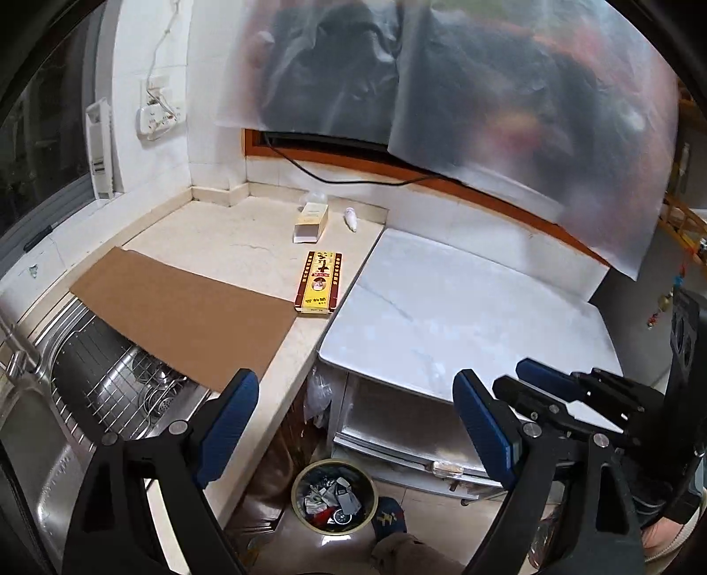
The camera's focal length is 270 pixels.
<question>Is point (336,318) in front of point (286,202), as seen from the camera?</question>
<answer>yes</answer>
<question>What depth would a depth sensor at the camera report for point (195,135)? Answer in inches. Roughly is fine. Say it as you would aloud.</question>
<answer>twenty-one inches</answer>
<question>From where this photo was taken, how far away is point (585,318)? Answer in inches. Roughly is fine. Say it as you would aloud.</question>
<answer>eighteen inches</answer>
